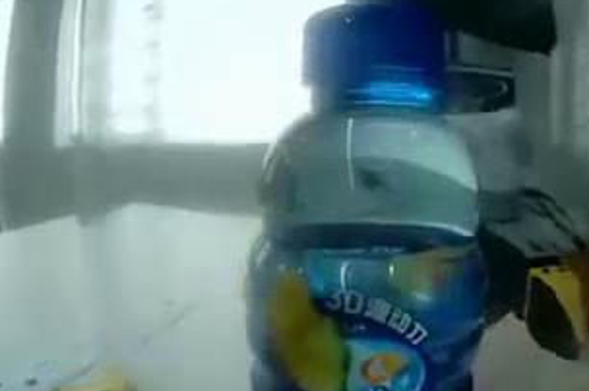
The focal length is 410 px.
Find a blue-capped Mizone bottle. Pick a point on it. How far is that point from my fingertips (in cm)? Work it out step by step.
Where the fingertips would meet: at (341, 380), depth ≈ 12.4 cm
Blue-capped Mizone bottle: at (367, 275), depth ≈ 8.5 cm
Ahead = object depth − fingertip depth = 8.5 − 12.4 = -3.9 cm
Right of the fingertips ≈ 0.6 cm
Down from the fingertips ≈ -3.9 cm
Straight-line distance = √(ahead² + right² + down²) = √((-3.9)² + 0.6² + (-3.9)²) = 5.5 cm
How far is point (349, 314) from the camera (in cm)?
8.4
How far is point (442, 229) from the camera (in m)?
0.089
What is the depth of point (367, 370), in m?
0.085
